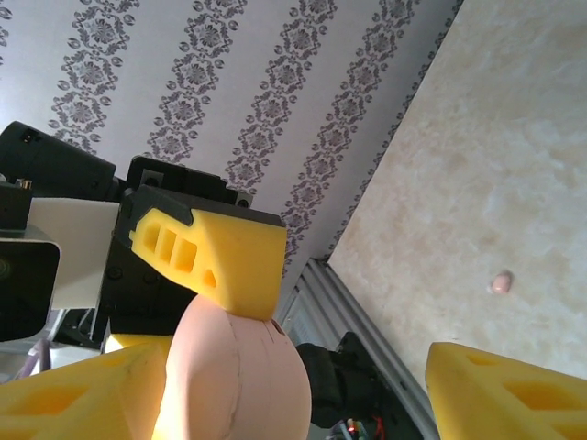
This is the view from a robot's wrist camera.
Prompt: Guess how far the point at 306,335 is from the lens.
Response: 70.0 cm

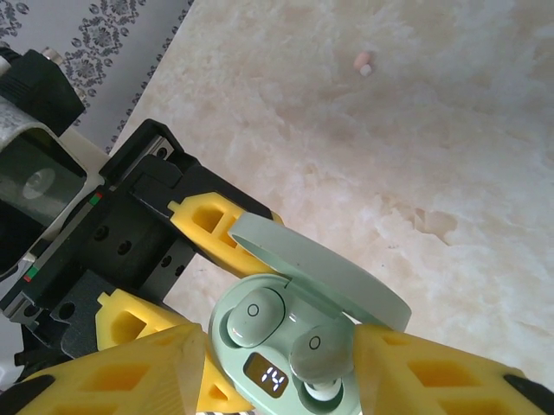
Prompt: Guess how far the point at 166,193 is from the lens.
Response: 14.2 cm

